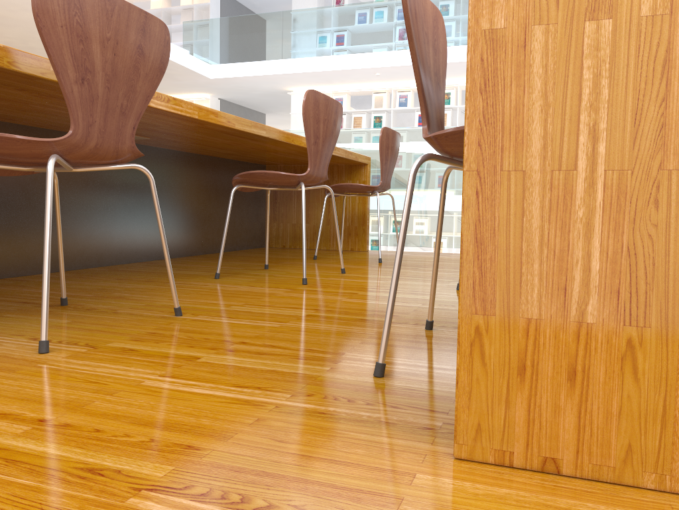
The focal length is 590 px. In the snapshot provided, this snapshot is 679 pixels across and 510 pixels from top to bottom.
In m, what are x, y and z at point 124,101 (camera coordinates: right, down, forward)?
(-0.46, -0.33, 1.27)

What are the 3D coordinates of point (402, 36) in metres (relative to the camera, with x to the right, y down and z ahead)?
(0.92, -3.16, 8.52)

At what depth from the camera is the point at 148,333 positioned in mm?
1243

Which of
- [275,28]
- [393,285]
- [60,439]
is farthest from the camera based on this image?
[275,28]

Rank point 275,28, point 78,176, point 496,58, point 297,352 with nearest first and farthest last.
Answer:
point 496,58 < point 297,352 < point 78,176 < point 275,28

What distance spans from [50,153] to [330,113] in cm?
125

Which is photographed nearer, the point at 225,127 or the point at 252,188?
the point at 225,127

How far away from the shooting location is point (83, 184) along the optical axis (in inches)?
96.5

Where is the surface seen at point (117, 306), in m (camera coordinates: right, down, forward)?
(-0.59, 0.14, 1.57)

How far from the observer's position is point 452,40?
8287 mm

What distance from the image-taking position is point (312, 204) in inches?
153

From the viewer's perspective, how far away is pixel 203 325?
4.39 ft

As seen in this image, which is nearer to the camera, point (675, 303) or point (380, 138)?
point (675, 303)

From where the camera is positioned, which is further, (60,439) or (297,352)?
(297,352)

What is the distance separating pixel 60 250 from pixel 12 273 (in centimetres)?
78

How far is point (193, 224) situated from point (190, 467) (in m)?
2.71

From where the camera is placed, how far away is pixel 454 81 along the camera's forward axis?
370 inches

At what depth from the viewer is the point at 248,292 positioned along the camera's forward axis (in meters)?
1.87

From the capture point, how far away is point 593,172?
0.57m

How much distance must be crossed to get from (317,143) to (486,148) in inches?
64.3

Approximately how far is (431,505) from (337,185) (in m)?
2.61

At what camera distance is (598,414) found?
1.93 ft

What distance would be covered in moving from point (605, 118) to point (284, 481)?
1.55 ft
